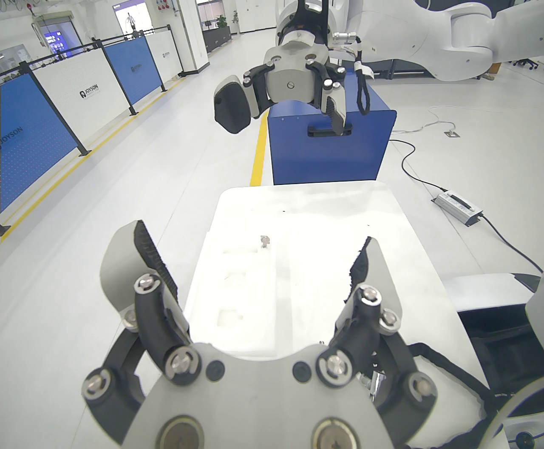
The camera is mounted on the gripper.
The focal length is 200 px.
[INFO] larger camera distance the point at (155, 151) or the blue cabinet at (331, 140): The point at (155, 151).
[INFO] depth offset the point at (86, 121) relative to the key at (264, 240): 2.25 m.
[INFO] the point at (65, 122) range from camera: 2.47 m.
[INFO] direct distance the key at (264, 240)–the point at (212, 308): 0.21 m.
